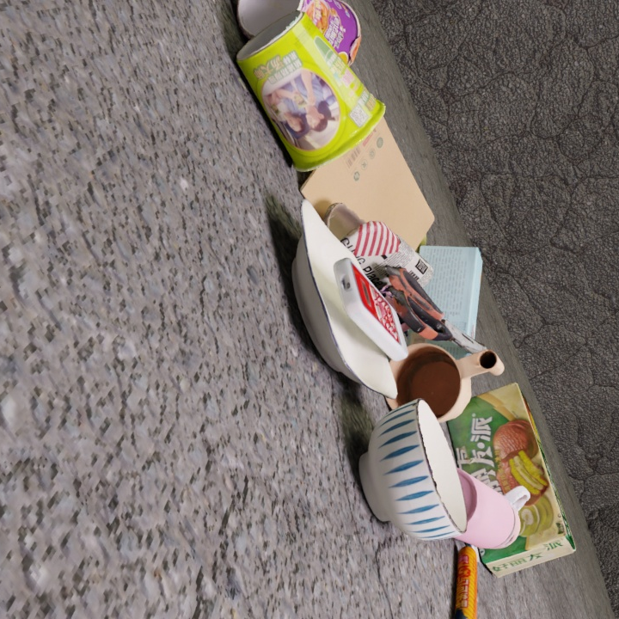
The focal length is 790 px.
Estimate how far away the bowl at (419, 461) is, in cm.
66.0
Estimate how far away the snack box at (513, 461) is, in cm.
106.3
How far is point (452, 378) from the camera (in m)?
0.818
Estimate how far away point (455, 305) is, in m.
0.951
